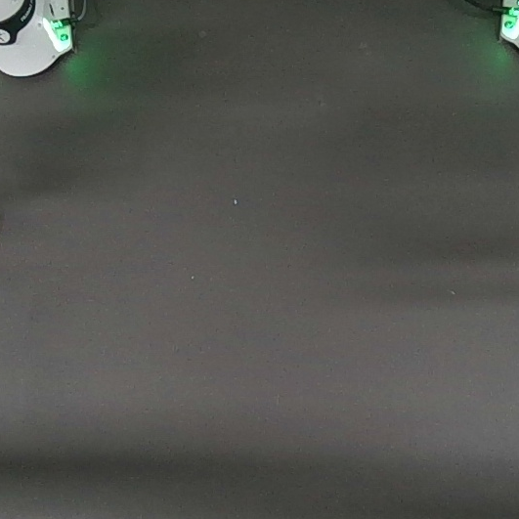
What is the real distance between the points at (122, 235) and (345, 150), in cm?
43.6
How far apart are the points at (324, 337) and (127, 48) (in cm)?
70.6
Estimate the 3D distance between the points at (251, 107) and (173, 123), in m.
0.153
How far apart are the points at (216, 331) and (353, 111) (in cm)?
49.0
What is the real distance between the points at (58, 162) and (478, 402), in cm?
85.7
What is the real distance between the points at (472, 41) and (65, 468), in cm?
107.2
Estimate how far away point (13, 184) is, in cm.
118.4
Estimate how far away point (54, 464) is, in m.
1.003
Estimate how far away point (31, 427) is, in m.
1.022
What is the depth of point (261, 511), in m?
0.972
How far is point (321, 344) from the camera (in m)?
1.057
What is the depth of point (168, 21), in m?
1.293
